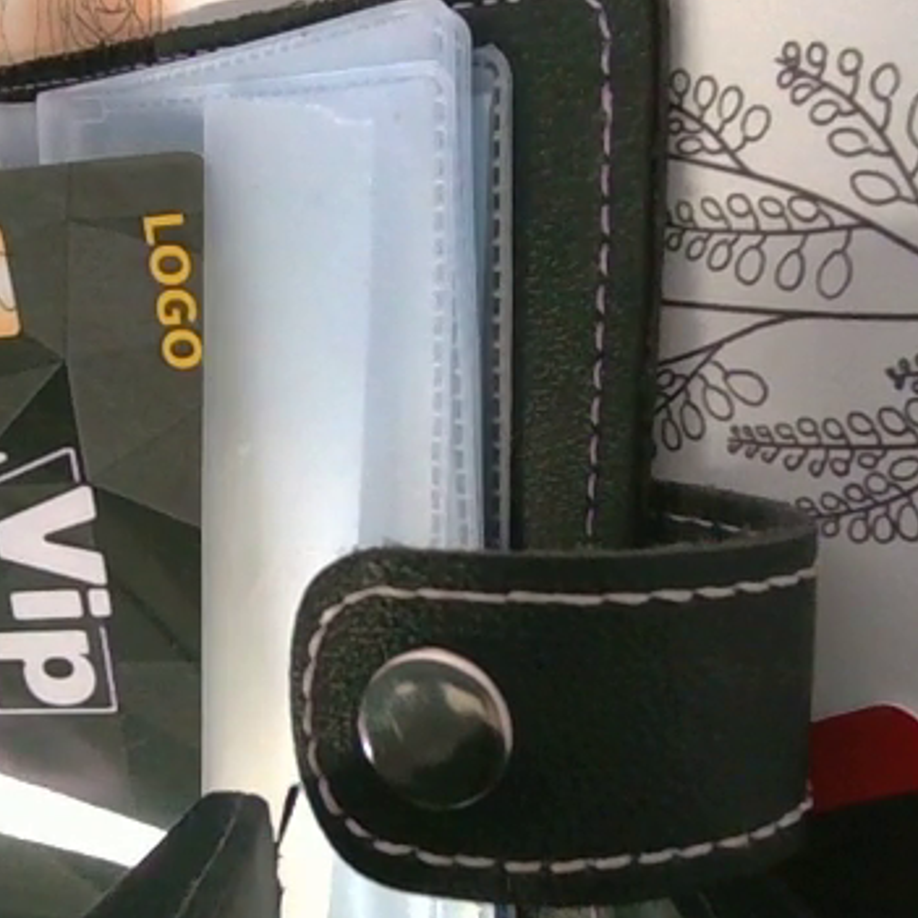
The strap at [550, 699] is approximately 2.3 centimetres in width.
In real life, the strap at [550, 699] is about 3.3 centimetres long.
The strap at [550, 699] lies at roughly 6.8 centimetres from the camera.
